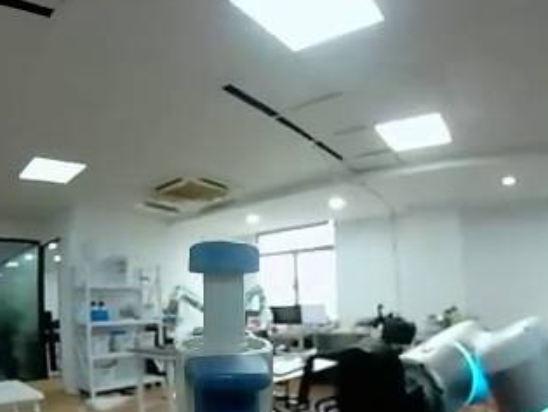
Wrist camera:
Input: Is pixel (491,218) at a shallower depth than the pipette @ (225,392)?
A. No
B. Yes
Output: A
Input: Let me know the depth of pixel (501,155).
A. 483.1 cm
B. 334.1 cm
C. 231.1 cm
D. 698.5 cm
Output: B
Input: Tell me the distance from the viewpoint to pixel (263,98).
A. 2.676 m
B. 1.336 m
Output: A
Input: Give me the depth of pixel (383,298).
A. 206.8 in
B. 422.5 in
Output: A
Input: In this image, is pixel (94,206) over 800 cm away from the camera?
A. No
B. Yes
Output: A
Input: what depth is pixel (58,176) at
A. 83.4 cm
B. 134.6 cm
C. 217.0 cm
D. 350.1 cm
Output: D
